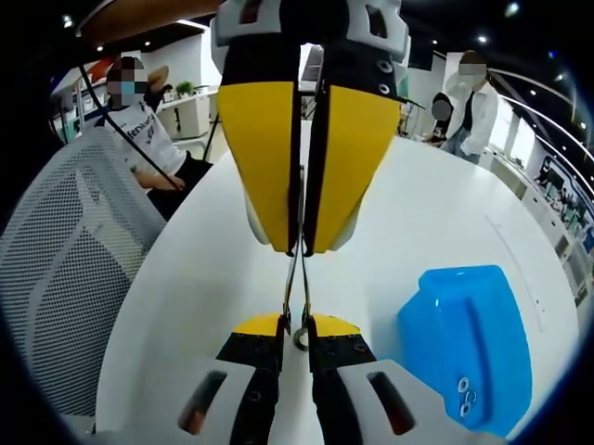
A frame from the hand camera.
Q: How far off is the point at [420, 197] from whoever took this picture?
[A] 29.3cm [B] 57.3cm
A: A
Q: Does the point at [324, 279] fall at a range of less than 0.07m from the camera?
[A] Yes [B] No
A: B
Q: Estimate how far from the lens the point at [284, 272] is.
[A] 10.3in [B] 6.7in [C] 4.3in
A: B
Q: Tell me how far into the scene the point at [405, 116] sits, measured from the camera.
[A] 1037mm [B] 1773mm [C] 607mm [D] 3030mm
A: B
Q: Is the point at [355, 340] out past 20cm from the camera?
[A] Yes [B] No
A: B
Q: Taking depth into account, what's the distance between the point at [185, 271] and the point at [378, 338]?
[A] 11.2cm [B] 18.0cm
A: B
